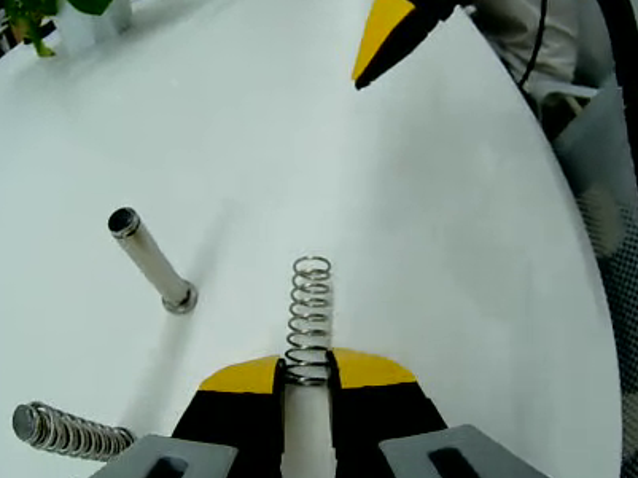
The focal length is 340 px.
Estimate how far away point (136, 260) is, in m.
0.113
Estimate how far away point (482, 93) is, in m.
0.249
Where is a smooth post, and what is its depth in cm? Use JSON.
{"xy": [128, 227], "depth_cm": 10.2}
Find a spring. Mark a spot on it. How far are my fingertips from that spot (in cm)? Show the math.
Where the fingertips would meet: pixel (308, 357), depth ≈ 11.6 cm
Spring: pixel (307, 336), depth ≈ 13.0 cm
Ahead = object depth − fingertip depth = 13.0 − 11.6 = 1.4 cm
Right of the fingertips ≈ 0.0 cm
Down from the fingertips ≈ -0.2 cm
Straight-line distance = √(ahead² + right² + down²) = √(1.4² + 0.0² + (-0.2)²) = 1.4 cm
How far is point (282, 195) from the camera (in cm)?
18.6
